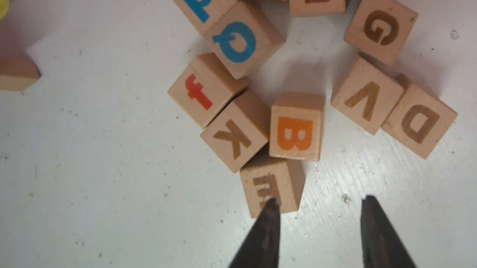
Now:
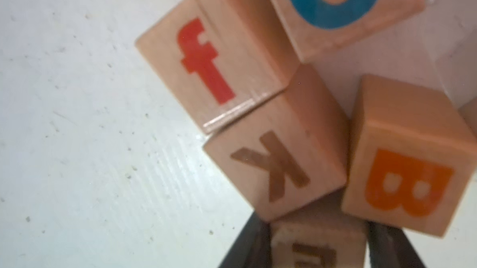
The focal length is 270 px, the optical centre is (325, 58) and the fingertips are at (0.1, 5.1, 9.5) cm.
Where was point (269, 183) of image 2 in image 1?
[232, 148]
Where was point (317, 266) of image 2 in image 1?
[268, 189]
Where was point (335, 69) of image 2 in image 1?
[265, 90]
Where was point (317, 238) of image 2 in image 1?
[263, 171]
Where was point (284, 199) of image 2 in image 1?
[241, 156]
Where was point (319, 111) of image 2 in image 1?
[253, 107]
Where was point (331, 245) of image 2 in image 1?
[271, 172]
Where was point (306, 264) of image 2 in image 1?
[263, 190]
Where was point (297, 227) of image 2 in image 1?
[251, 170]
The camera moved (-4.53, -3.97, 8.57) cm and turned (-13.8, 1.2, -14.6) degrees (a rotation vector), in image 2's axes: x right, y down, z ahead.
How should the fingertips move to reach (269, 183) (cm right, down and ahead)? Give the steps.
Same point in image 1: (232, 148)
Lens distortion: small
With the camera's turn undone = (232, 148) rotated by (13.8, -1.2, 14.6) degrees = (218, 55)
Parallax in y = 55 - 183 = -128 px
Pixels from centre = 55 - 58 = -3 px
Depth = (focal length * move down - pixels from centre * move ahead) / parallax = (270 * (-3.97) - (-3) * 8.57) / (-128) = (-1071.9 - (-25.71)) / (-128) = -1046.19 / (-128) = 8.2 cm
Right of the camera: about -1.7 cm
Down from the camera: about 3.5 cm
Offset = (right, down, depth) - fingertips = (-1.7, 3.5, 8.2) - (0.1, 5.1, 9.5) = (-1.8, -1.6, -1.3) cm
Would the fingertips close on that exact spot? no
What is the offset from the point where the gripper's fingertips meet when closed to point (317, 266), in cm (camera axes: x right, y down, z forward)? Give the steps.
Same point in image 1: (268, 189)
Lens distortion: small
With the camera's turn undone = (268, 189) rotated by (13.8, -1.2, 14.6) degrees = (245, 99)
Parallax in y = 99 - 266 = -167 px
Pixels from centre = 99 - 58 = 41 px
Depth = (focal length * move down - pixels from centre * move ahead) / parallax = (270 * (-3.97) - 41 * 8.57) / (-167) = (-1071.9 - 351.37) / (-167) = -1423.27 / (-167) = 8.5 cm
Right of the camera: about -0.2 cm
Down from the camera: about 6.1 cm
Offset = (right, down, depth) - fingertips = (-0.2, 6.1, 8.5) - (0.1, 5.1, 9.5) = (-0.3, 1.0, -1.0) cm
Would the fingertips close on that exact spot? yes
